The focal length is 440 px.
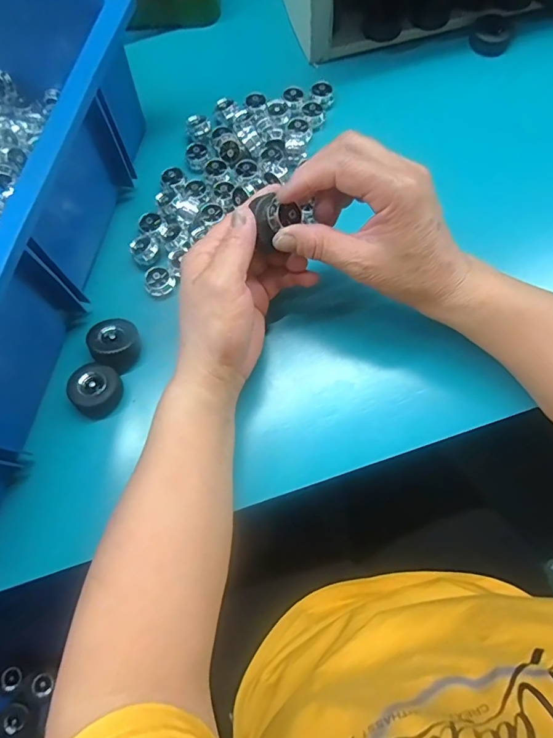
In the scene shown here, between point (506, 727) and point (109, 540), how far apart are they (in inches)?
8.79

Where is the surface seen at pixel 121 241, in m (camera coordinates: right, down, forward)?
(-0.138, -0.113, 0.392)

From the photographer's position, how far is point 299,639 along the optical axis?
41.1cm

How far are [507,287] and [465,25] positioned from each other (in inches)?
13.21

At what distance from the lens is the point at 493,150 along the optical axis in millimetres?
701

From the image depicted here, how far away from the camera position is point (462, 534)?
0.493 meters

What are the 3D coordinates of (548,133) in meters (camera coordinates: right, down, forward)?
(0.404, -0.349, 0.655)

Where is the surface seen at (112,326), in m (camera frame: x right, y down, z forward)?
(-0.126, -0.032, 0.339)

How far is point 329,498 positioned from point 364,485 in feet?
0.157

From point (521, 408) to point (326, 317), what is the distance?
15.9 cm

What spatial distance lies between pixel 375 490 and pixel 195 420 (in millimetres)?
354

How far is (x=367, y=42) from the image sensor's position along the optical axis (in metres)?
0.447

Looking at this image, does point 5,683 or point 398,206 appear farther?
point 5,683

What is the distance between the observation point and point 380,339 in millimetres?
351

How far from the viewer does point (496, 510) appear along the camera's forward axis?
51.3cm

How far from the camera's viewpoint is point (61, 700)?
9.08 inches

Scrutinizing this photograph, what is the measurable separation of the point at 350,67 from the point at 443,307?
0.338m

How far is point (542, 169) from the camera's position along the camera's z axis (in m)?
0.702

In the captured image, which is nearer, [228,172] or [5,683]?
[228,172]

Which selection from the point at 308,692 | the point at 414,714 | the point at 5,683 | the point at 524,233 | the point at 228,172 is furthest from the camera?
the point at 524,233

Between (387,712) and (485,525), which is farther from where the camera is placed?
(485,525)

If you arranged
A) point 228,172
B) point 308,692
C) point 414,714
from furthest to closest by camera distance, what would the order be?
point 228,172, point 308,692, point 414,714

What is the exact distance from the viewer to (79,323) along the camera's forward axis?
1.189ft
